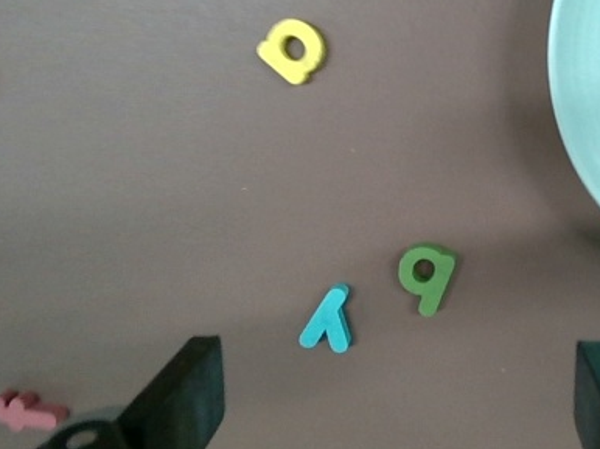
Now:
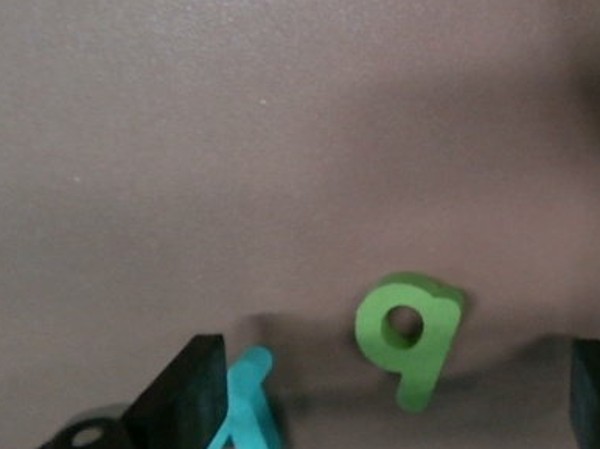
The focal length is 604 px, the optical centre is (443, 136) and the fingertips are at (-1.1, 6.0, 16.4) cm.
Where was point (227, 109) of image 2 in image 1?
[333, 153]
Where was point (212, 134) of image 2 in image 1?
[324, 167]
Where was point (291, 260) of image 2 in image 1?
[363, 234]
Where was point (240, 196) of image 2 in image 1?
[336, 200]
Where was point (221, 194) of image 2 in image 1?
[326, 199]
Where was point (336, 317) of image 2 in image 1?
[387, 265]
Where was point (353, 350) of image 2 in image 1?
[396, 283]
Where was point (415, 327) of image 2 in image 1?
[430, 270]
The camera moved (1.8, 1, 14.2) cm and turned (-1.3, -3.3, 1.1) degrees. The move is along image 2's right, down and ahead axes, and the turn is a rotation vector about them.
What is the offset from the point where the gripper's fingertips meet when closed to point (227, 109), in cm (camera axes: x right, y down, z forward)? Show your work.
Same point in image 1: (333, 153)
Lens distortion: small
Corrected for the turn = (333, 153) rotated by (1.3, 3.3, -1.1) degrees = (369, 141)
Shift in x = 369 - 227 = 142 px
Pixels from centre = 369 - 443 = -74 px
Depth = (focal length · move right - pixels from centre · move ahead) / shift = (604 · 1.8 - (-74) · 14.2) / 142 = (1087.2 - (-1050.8)) / 142 = 2138 / 142 = 15.1 cm
Right of the camera = (x - centre x) · depth / focal length = (227 - 443) · 15.1 / 604 = -5.4 cm
Down from the camera = (y - centre y) · depth / focal length = (109 - 136) · 15.1 / 604 = -0.7 cm
Offset = (right, down, depth) - fingertips = (-5.4, -0.7, 15.1) - (-1.1, 6.0, 16.4) = (-4.3, -6.7, -1.3) cm
If I closed now, would that point be between the fingertips? no
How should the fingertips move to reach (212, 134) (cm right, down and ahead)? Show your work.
Same point in image 1: (324, 167)
Lens distortion: small
Corrected for the turn = (324, 167) rotated by (1.3, 3.3, -1.1) degrees = (360, 155)
Shift in x = 360 - 212 = 148 px
Pixels from centre = 360 - 443 = -83 px
Depth = (focal length · move right - pixels from centre · move ahead) / shift = (604 · 1.8 - (-83) · 14.2) / 148 = (1087.2 - (-1178.6)) / 148 = 2265.8 / 148 = 15.3 cm
Right of the camera = (x - centre x) · depth / focal length = (212 - 443) · 15.3 / 604 = -5.9 cm
Down from the camera = (y - centre y) · depth / focal length = (134 - 136) · 15.3 / 604 = -0.1 cm
Offset = (right, down, depth) - fingertips = (-5.9, -0.1, 15.3) - (-1.1, 6.0, 16.4) = (-4.8, -6.1, -1.1) cm
If I closed now, would that point be between the fingertips? no
